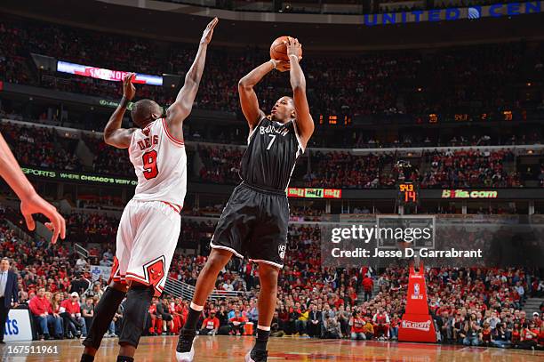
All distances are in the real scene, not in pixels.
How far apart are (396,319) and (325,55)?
1064 inches

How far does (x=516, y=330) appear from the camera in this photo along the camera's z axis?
18297 millimetres

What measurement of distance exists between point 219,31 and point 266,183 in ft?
123

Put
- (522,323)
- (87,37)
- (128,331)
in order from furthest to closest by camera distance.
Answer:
(87,37), (522,323), (128,331)

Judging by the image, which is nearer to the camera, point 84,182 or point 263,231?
point 263,231

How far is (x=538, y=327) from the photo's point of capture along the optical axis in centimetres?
1817

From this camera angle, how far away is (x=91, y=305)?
1541 cm

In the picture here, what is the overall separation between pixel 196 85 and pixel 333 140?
36223mm

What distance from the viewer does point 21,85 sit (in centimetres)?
3400

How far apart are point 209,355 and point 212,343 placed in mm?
4144

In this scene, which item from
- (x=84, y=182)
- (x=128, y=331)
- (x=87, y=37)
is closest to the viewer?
(x=128, y=331)

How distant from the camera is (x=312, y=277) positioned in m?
26.5

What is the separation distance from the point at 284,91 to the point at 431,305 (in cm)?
2237

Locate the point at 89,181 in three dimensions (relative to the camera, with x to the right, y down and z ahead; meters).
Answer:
(-9.32, 0.00, 33.34)

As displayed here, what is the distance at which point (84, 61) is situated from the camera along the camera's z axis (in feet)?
124

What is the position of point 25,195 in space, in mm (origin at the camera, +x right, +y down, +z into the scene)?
(-873, 50, 2312)

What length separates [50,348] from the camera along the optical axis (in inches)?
436

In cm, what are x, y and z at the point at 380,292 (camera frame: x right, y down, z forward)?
(395, 407, 2392)

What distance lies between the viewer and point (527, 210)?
3559 centimetres

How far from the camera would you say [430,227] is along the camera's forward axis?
2041 centimetres

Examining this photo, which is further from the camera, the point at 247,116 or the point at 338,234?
the point at 338,234

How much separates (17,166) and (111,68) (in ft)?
123

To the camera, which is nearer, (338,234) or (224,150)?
(338,234)
